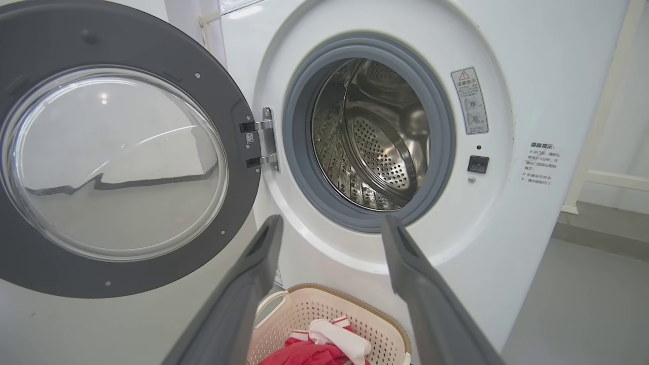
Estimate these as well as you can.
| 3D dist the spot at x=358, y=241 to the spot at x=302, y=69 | 13 in |
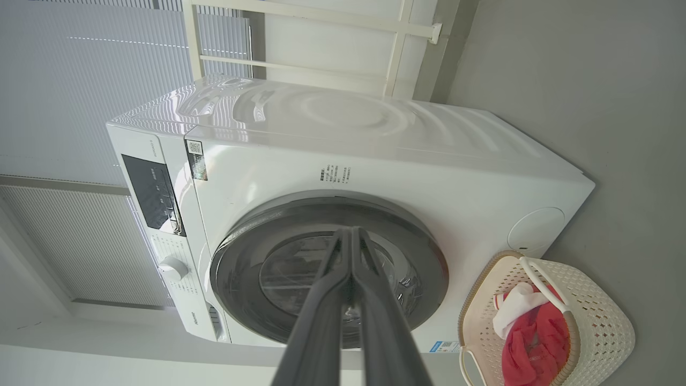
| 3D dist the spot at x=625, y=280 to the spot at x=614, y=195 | 6 in |
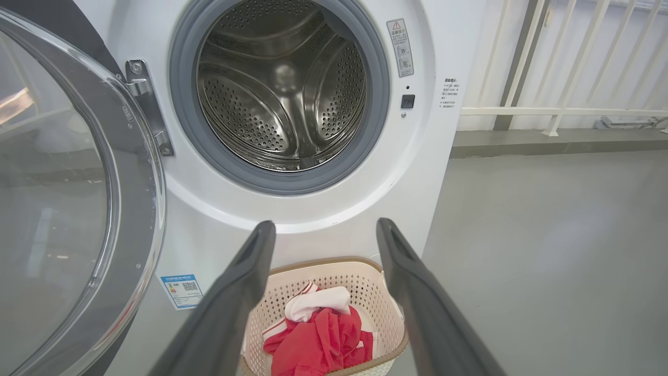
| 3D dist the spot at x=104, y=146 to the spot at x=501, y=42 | 69 in |
